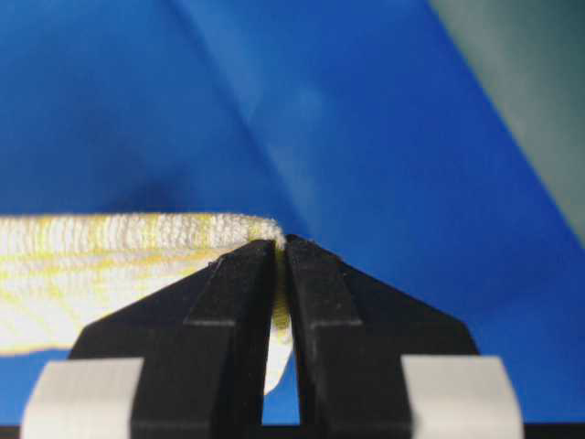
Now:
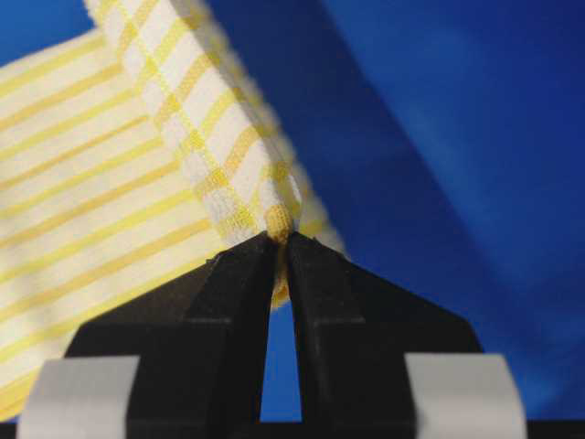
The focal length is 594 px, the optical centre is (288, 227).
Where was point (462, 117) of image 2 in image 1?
[321, 164]
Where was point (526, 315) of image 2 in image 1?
hidden
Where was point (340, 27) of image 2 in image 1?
[229, 92]
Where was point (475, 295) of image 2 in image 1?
hidden
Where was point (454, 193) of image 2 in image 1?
[313, 224]
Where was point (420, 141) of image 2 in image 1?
[288, 183]
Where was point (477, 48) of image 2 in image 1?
[334, 111]
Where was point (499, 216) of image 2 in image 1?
[347, 241]
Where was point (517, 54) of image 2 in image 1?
[365, 116]
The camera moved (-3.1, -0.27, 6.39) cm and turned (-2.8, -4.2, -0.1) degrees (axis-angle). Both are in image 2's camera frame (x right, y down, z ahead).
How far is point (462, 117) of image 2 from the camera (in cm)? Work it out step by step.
Same point in image 1: (321, 164)
Lens distortion: small
Corrected for the turn = (321, 164) rotated by (2.8, 4.2, 0.1) degrees = (365, 134)
Shift in x = 365 - 462 = -97 px
Pixels from centre = 365 - 288 = 77 px
Depth = (focal length * move right - pixels from centre * move ahead) / shift = (594 * (-3.1) - 77 * 6.39) / (-97) = (-1841.4 - 492.03) / (-97) = -2333.43 / (-97) = 24.1 cm
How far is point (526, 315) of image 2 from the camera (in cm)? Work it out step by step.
Same point in image 1: hidden, so can't triangulate
Depth by eye: about 22.3 cm
